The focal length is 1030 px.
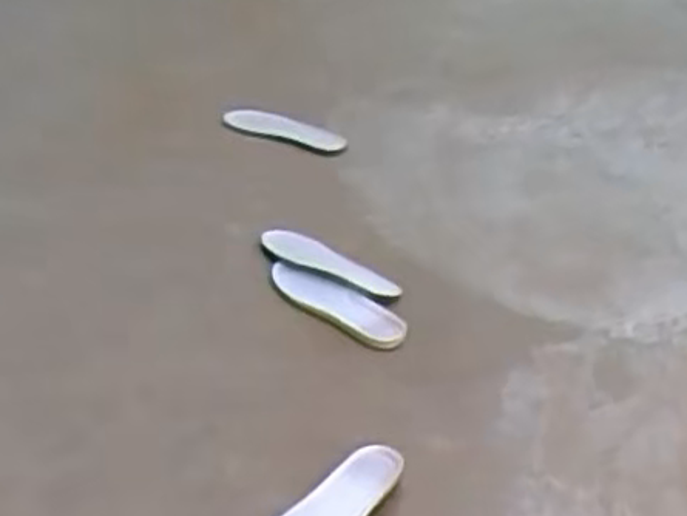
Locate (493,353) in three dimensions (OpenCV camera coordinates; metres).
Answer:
(0.187, 0.118, 1.269)

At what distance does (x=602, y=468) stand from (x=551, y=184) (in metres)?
0.63

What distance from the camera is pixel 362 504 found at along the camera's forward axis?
1006 mm

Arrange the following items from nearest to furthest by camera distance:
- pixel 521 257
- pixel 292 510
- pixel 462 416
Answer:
1. pixel 292 510
2. pixel 462 416
3. pixel 521 257

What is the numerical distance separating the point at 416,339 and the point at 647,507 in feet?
1.25

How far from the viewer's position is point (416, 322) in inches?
52.39

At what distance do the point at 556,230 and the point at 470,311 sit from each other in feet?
0.69

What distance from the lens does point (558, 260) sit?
4.685 feet

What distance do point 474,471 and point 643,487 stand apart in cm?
17.8

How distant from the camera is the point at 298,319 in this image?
1314 millimetres

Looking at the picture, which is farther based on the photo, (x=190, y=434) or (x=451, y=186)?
(x=451, y=186)

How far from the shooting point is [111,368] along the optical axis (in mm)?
1273

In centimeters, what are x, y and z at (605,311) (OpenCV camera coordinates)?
(33.9, 6.9, 130.5)

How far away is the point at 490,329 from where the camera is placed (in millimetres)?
1304

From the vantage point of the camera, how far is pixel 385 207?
1.57 metres

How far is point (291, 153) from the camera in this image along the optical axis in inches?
70.29

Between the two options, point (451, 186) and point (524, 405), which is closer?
point (524, 405)

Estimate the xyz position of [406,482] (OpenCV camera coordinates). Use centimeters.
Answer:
(6.4, 22.5, 102.5)

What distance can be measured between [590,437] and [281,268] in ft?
1.61

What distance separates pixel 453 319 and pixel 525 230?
7.64 inches

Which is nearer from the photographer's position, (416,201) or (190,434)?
(190,434)

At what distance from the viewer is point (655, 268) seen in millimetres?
1449

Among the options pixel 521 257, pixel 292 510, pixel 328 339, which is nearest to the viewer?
pixel 292 510
